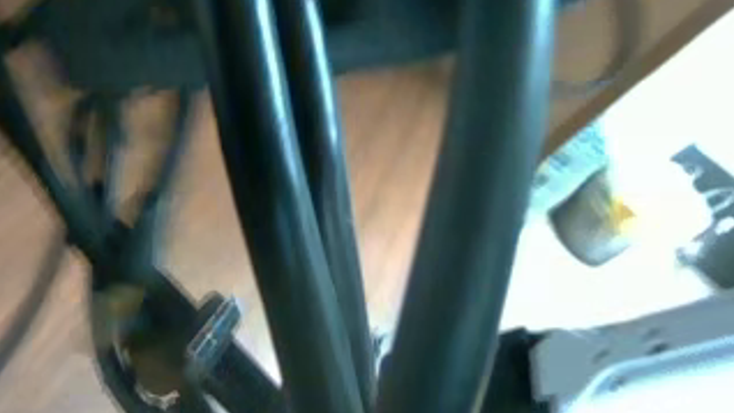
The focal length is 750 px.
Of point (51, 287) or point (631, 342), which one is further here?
point (51, 287)

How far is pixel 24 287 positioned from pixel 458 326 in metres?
0.47

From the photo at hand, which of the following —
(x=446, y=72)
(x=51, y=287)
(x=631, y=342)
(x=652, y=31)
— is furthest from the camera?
(x=446, y=72)

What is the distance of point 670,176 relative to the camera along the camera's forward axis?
2.57 meters

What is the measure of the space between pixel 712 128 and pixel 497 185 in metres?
2.62

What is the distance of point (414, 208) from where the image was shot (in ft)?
2.44

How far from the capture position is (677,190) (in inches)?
100.06

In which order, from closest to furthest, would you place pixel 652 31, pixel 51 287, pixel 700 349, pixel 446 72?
pixel 700 349
pixel 51 287
pixel 652 31
pixel 446 72

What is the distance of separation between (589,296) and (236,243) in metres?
2.04

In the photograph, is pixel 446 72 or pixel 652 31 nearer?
pixel 652 31

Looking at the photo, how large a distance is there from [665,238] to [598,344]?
91.58 inches

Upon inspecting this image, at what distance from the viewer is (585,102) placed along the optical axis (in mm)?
924

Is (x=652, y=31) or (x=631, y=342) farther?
(x=652, y=31)

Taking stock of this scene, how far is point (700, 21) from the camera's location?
2.663 feet

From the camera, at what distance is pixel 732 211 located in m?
2.49

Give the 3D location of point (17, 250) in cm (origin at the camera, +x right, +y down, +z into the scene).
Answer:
(-22.6, 2.8, 48.8)

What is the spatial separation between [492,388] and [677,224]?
7.491ft

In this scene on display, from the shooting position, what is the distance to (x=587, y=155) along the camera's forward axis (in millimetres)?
2354

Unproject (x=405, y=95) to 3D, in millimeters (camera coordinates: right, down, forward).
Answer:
(44, -129, 858)

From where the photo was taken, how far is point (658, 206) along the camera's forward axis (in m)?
2.42

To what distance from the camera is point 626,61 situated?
869mm

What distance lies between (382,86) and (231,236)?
1.043 ft

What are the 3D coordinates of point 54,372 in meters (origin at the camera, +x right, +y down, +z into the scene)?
(-0.186, 0.098, 0.458)
